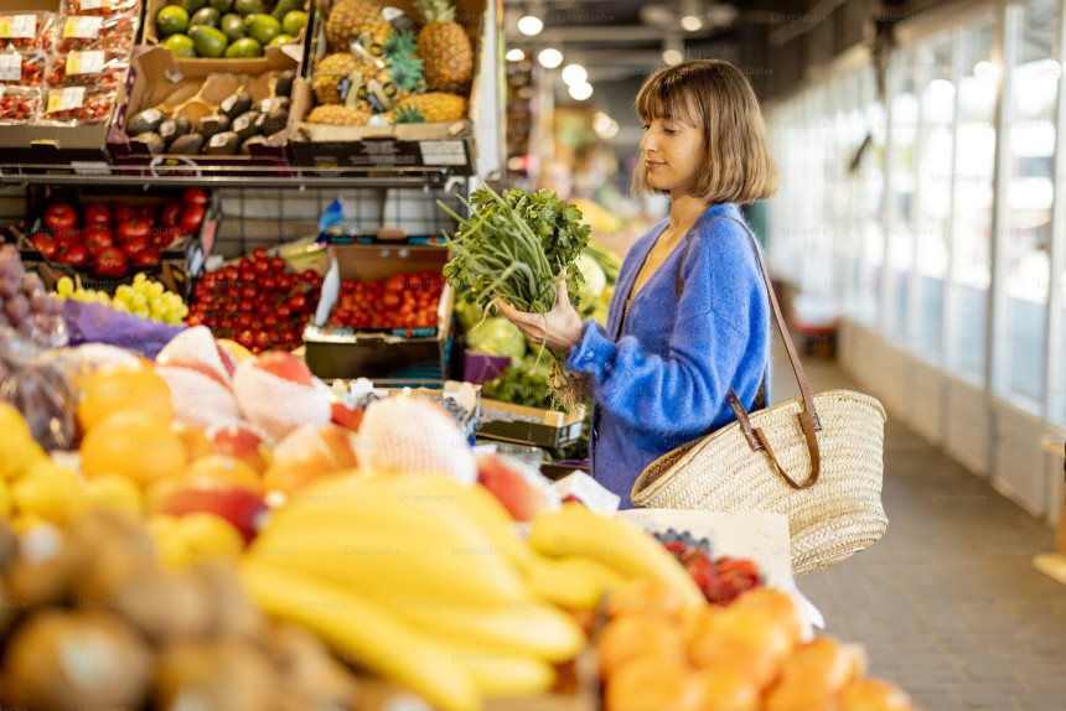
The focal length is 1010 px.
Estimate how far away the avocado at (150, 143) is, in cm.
347.7
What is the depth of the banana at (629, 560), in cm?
119.7
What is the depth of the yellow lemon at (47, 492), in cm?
110.1
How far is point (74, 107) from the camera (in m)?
3.488
